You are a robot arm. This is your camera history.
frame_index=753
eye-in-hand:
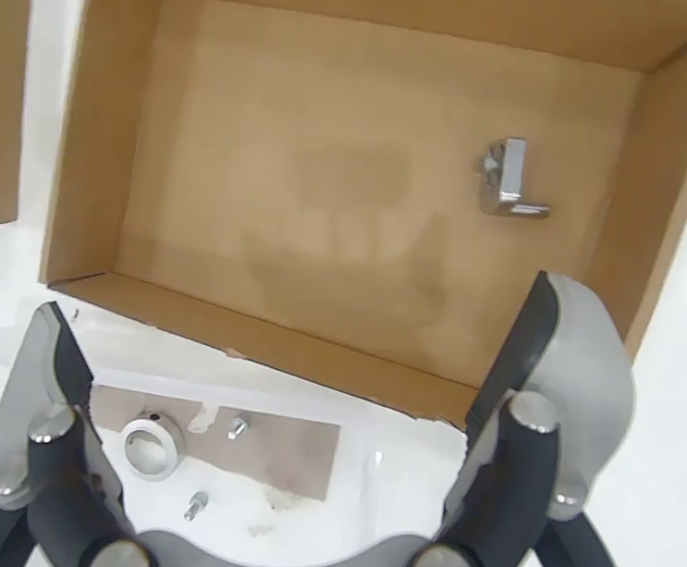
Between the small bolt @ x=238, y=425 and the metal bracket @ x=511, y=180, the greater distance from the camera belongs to the small bolt.
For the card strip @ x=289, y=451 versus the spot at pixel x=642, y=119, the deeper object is the card strip @ x=289, y=451.
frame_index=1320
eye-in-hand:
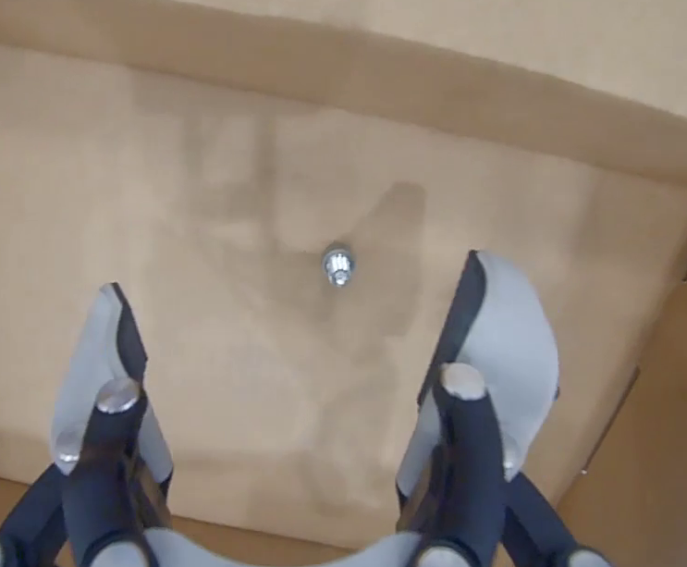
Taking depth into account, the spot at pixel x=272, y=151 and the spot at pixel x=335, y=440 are 12.6 cm apart.
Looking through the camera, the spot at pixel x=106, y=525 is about 6.4 cm away.
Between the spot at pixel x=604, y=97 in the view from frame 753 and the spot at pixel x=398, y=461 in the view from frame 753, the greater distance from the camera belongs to the spot at pixel x=398, y=461 in the view from frame 753.
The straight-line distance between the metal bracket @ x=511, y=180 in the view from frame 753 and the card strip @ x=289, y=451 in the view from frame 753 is 22.5 cm.
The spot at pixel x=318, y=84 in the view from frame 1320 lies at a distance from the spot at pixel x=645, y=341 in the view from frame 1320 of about 16.2 cm.
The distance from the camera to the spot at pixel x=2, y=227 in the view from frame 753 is 32.2 cm.
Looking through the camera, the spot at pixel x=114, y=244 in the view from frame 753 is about 29.8 cm away.
